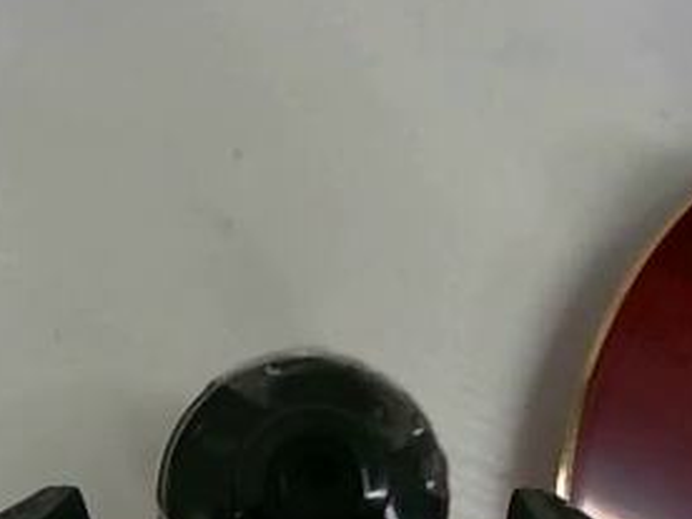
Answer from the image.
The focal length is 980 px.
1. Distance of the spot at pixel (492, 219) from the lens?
326 mm or so.
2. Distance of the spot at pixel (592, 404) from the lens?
302 mm or so.
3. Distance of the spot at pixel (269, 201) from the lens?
319 mm or so.
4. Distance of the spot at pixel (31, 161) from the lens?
314 mm or so.
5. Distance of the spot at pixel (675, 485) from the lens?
303 mm or so.
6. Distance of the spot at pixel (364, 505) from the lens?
171 mm or so.
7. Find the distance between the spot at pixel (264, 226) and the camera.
317 mm, roughly.
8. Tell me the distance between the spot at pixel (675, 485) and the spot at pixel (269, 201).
approx 157 mm
